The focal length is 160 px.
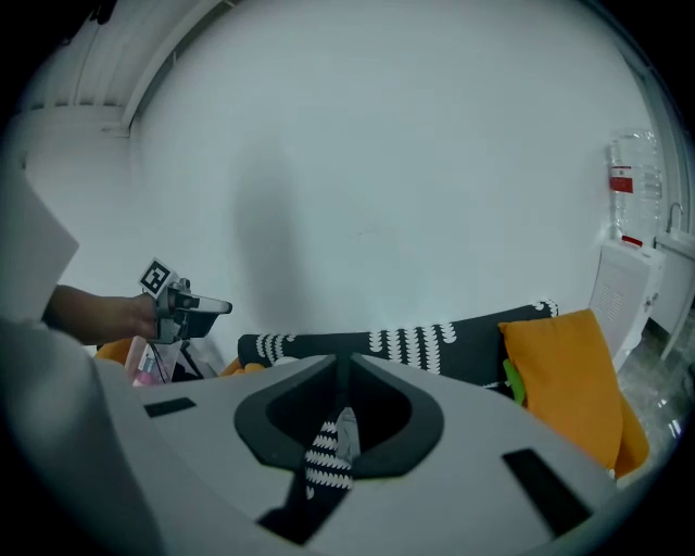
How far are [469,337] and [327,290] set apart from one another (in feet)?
1.834

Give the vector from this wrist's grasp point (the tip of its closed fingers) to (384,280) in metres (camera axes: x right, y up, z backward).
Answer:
(0.136, 0.040, -0.459)

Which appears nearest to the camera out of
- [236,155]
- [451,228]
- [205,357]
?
[451,228]

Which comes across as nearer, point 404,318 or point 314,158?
point 314,158

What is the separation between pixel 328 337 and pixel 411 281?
1.366 feet

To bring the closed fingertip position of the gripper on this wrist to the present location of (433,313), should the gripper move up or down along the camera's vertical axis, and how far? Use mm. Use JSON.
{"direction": "down", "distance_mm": 81}

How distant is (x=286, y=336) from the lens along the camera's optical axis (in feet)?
2.509

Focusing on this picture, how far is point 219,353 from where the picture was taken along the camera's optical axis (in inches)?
42.25

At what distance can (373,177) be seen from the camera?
0.466 meters

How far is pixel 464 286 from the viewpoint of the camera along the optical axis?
501 millimetres

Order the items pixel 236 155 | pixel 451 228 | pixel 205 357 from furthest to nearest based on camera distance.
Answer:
pixel 205 357
pixel 236 155
pixel 451 228

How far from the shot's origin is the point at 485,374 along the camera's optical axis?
0.460 meters

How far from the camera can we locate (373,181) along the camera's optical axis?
47.1 cm

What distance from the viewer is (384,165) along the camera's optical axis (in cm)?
44.5

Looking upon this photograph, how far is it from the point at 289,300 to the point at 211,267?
546 mm

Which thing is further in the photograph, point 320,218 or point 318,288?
point 318,288

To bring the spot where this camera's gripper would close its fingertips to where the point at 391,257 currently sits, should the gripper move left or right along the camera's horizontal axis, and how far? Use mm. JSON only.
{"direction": "right", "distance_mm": 152}

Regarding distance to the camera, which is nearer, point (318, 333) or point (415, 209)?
point (415, 209)

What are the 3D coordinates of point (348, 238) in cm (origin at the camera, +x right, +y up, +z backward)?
(0.0, 13.2, -54.9)

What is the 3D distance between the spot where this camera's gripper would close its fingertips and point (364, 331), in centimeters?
57.4

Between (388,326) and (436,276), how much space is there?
261 mm

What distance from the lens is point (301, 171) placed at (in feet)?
1.665

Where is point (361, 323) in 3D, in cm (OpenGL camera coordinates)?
(5.2, -18.5, -64.2)

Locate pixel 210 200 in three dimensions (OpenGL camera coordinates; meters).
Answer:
(-0.694, 0.387, -0.636)

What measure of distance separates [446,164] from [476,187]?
116 mm

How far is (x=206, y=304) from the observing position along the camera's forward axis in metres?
0.267

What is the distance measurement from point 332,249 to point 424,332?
17.94 inches
